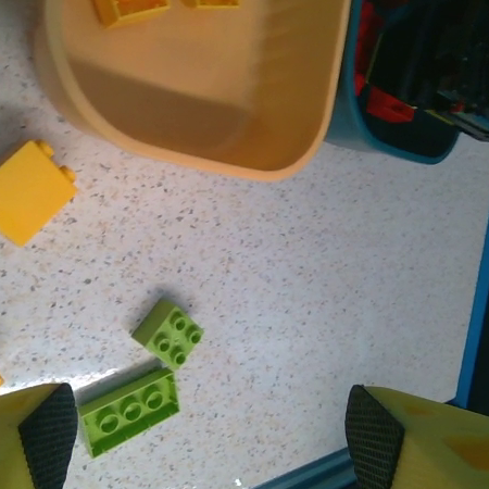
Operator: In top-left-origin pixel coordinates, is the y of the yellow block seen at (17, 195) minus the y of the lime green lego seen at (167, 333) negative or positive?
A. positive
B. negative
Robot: B
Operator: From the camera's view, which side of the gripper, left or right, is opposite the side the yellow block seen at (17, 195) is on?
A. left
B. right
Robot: B
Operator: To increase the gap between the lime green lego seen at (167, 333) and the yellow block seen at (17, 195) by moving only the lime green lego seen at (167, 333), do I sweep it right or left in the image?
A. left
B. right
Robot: B
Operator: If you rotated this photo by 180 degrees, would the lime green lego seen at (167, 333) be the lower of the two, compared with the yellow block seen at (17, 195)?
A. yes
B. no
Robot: B
